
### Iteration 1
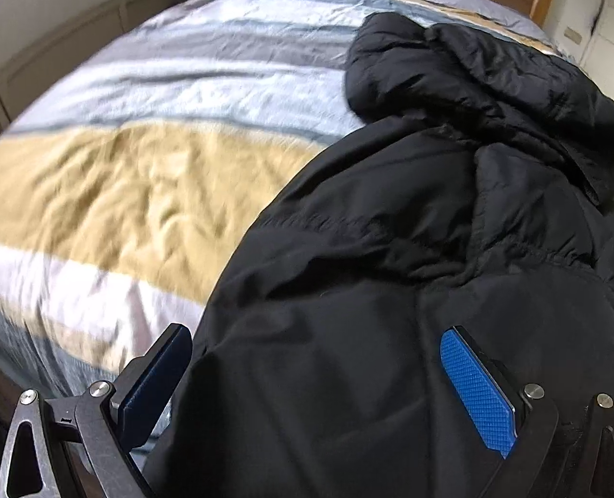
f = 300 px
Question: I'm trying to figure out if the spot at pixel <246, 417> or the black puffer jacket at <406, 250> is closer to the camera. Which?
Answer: spot at pixel <246, 417>

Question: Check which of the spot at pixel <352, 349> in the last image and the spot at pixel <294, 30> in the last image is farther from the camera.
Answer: spot at pixel <294, 30> in the last image


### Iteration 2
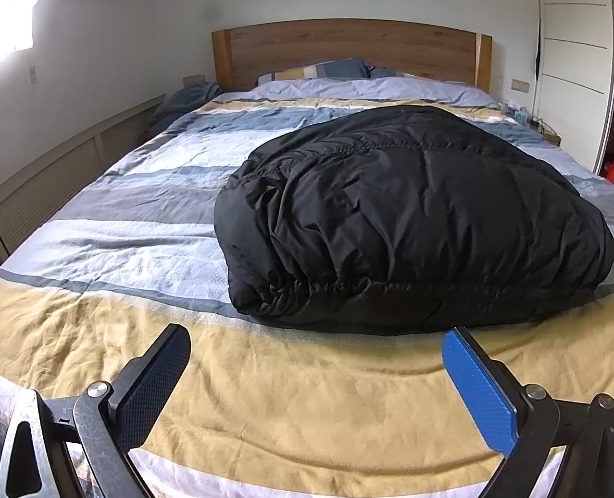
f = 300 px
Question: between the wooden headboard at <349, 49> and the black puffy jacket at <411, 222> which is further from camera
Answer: wooden headboard

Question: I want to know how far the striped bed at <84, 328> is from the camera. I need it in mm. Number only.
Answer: 305

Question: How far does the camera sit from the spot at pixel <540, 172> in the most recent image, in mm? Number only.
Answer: 312

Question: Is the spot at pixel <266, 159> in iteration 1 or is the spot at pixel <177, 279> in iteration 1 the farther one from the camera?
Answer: spot at pixel <266, 159> in iteration 1

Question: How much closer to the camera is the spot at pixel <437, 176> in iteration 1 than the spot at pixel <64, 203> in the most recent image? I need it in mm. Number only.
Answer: 879

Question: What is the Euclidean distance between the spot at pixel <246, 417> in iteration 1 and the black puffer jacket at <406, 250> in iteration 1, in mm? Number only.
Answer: 112

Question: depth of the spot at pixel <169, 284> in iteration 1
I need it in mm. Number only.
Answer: 189

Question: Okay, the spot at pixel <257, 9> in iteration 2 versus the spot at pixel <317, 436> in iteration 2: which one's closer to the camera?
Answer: spot at pixel <317, 436> in iteration 2

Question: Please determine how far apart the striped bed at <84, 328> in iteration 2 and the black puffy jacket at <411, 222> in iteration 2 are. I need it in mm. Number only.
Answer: 418

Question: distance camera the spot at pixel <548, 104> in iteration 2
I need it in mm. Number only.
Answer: 1427

